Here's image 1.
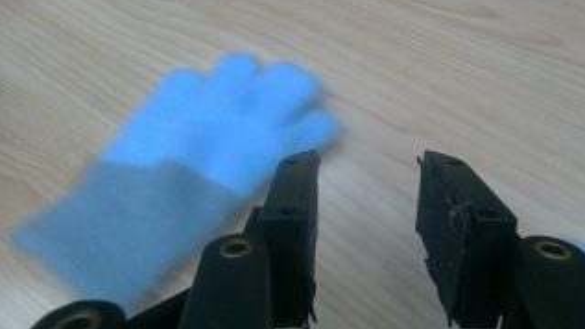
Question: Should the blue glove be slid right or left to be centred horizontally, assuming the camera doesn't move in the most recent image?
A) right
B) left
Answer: A) right

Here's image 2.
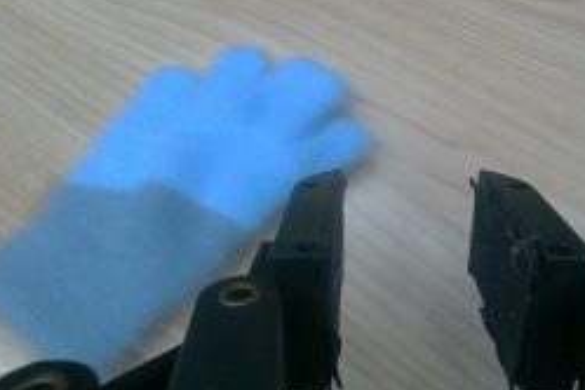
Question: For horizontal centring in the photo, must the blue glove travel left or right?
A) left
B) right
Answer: B) right

